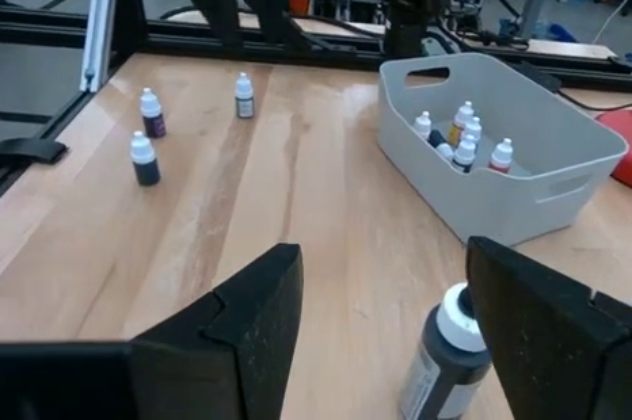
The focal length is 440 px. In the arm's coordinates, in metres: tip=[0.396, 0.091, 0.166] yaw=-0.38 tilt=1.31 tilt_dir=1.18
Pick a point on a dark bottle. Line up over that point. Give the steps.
Dark bottle: pixel (446, 355)
Where the gripper would land: below the picture
Gap right in the picture ≈ 0.040 m
Gap up in the picture ≈ 0.033 m
Picture right, in the arm's axes = (cos(yaw), sin(yaw)) = (cos(-0.38), sin(-0.38)) = (0.929, -0.371)
Picture up, in the arm's axes = (-sin(yaw), cos(yaw)) = (0.371, 0.929)
Move = gap right × picture right + gap up × picture up = 0.040 × (0.929, -0.371) + 0.033 × (0.371, 0.929) = (0.049, 0.016) m
Target = tip + move = (0.396, 0.091) + (0.049, 0.016) = (0.445, 0.107) m
Distance to move = √(0.049² + 0.016²) = 0.052 m
Lined up to begin with (within 0.02 m)? 0.052 ≥ 0.02, so no
